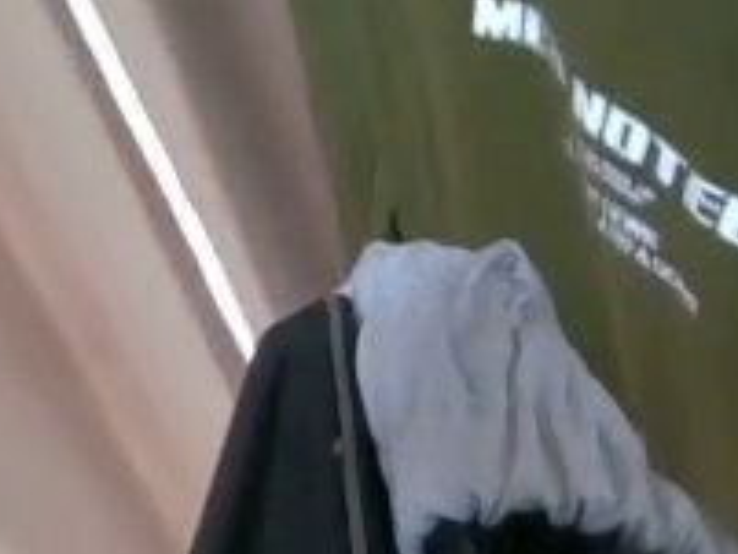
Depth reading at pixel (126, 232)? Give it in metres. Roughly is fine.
0.71 meters
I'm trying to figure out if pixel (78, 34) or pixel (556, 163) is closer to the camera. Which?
pixel (556, 163)
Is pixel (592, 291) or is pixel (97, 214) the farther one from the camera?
pixel (97, 214)
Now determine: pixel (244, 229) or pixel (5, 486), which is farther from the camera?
pixel (5, 486)
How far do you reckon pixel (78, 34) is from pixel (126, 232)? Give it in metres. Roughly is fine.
0.13 meters
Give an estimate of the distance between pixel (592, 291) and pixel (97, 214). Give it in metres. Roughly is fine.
0.34 meters
